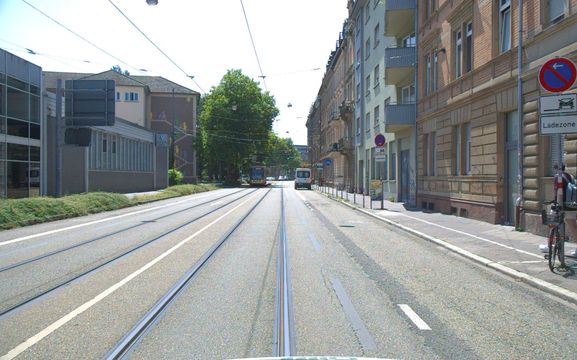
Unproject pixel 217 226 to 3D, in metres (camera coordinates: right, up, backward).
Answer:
(-2.28, -1.43, -14.62)

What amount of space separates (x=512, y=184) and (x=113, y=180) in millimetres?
31338

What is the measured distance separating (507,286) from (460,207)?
1157 centimetres

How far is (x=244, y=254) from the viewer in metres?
9.61

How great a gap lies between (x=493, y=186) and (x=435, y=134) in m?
6.86

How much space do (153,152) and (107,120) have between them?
72.7ft

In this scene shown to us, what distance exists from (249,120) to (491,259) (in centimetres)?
6479

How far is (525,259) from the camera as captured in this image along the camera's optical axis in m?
9.02

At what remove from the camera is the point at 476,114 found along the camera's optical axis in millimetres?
16803

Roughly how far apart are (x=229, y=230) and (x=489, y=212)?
8369 mm

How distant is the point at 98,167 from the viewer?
3526 centimetres

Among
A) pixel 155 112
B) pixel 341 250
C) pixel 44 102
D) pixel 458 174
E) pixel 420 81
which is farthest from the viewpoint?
pixel 155 112

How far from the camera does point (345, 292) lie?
6.32 meters

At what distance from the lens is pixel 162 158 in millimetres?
54448

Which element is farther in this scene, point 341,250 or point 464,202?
point 464,202

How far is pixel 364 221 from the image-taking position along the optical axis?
1764 centimetres

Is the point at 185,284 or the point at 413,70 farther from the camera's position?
the point at 413,70

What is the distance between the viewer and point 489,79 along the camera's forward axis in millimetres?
15764

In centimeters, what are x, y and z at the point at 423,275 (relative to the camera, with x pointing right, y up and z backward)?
(210, -151, -781)

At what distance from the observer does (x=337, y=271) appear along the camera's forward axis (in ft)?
25.9

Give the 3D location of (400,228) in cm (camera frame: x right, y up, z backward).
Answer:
(343, -156, -1558)

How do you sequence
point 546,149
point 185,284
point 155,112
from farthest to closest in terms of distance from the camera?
1. point 155,112
2. point 546,149
3. point 185,284

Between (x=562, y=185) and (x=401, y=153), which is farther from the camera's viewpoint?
(x=401, y=153)
